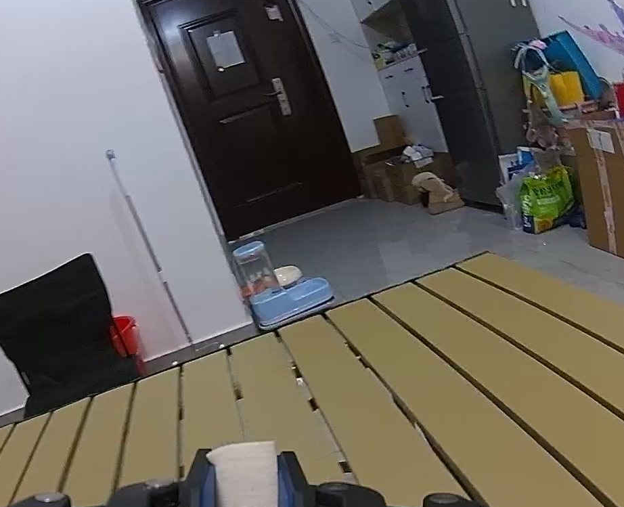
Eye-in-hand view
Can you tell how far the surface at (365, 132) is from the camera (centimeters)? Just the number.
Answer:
412.8
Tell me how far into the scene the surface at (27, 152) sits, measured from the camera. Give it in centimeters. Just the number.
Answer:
152.8
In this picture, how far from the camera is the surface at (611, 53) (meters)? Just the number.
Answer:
1.847
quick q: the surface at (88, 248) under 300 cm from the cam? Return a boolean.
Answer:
true
